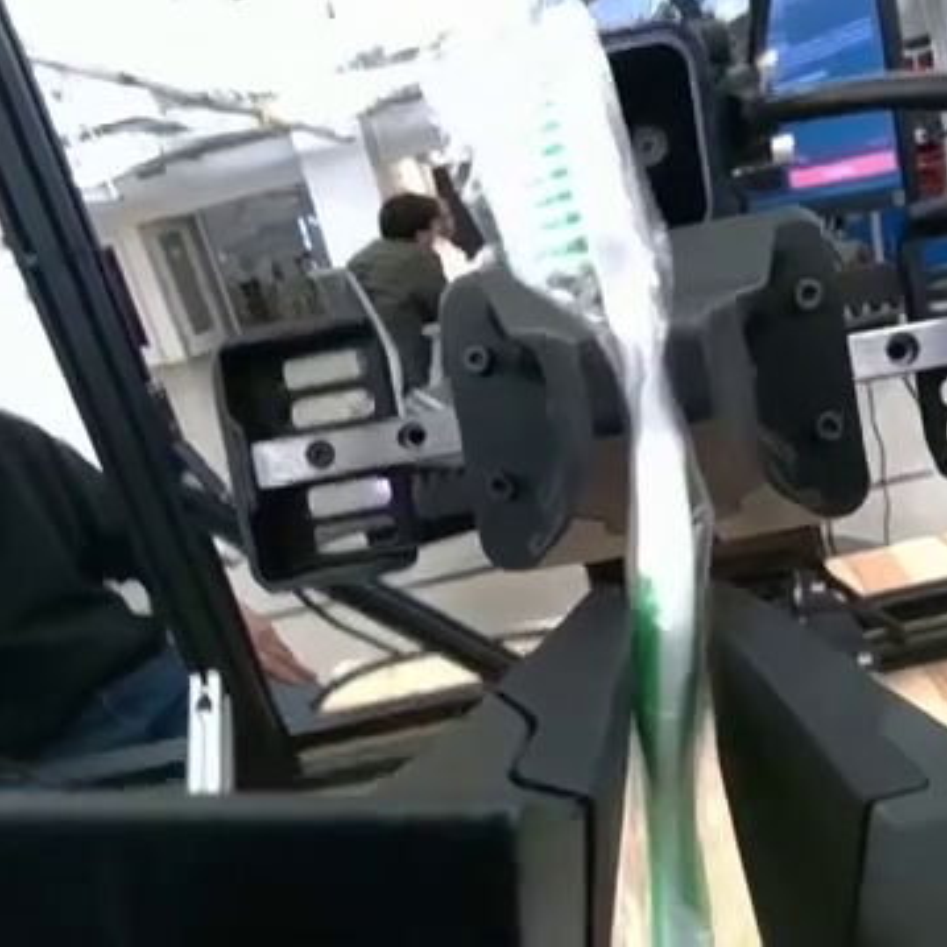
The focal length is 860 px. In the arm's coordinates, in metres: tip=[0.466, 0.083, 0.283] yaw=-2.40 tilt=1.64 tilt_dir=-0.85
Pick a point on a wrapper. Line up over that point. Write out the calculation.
Wrapper: at (520, 91)
Spot straight below the gripper: (670, 620)
Error right in the image ~ -0.003 m
Error up in the image ~ 0.013 m
Image right, in the arm's axes = (cos(yaw), sin(yaw)) = (cos(-2.40), sin(-2.40)) = (-0.737, -0.675)
Image up, in the arm's axes = (-sin(yaw), cos(yaw)) = (0.675, -0.737)
Move = error right * image right + error up * image up = -0.003 * (-0.737, -0.675) + 0.013 * (0.675, -0.737) = (0.011, -0.008) m
Target = tip + move = (0.466, 0.083) + (0.011, -0.008) = (0.477, 0.075) m
Distance to move = sqrt(0.011**2 + (-0.008)**2) = 0.014 m
Already lined up (within 0.02 m)? 0.014 < 0.02, so yes
